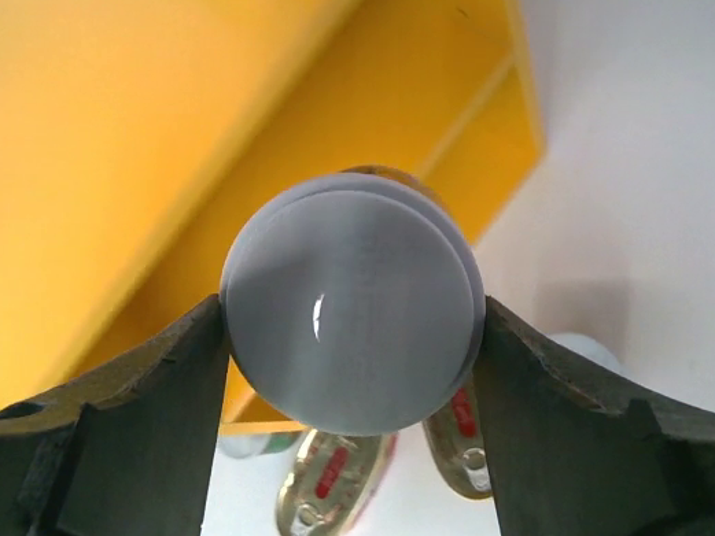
**Question:** I'm trying to figure out if point column 319, row 352 or point column 594, row 390 is closer to the camera. Which?
**Answer:** Point column 594, row 390, I think.

**Question:** I'm trying to figure out if point column 434, row 155 or point column 29, row 98 is closer to the camera. Which?
**Answer:** Point column 29, row 98, I think.

**Question:** I'm trying to figure out if point column 207, row 150 or point column 100, row 50 is closer to the camera. Which?
**Answer:** Point column 207, row 150, I think.

**Question:** Estimate depth: point column 443, row 453.
**Answer:** Its depth is about 0.456m.

**Question:** Using depth, how far is point column 594, row 390 from point column 443, row 453?
**Answer:** approx 0.398m

**Question:** How far off is point column 207, row 150 from point column 29, row 98?
**Answer:** Around 0.136m, point to point.

